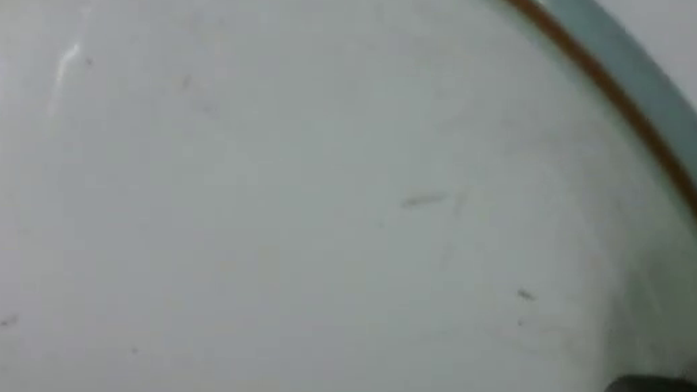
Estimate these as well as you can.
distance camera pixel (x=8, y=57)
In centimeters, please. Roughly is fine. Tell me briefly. Around 11 centimetres.
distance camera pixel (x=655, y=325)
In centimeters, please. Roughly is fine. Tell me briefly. Around 11 centimetres.
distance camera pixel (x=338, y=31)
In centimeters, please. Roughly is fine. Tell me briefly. Around 10 centimetres.
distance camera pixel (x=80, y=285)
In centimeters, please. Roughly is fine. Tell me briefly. Around 12 centimetres.
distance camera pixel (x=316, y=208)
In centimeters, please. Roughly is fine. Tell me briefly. Around 12 centimetres.
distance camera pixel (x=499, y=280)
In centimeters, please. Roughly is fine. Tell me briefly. Around 11 centimetres.
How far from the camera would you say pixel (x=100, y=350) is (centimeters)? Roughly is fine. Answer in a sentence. The depth is 13 centimetres.
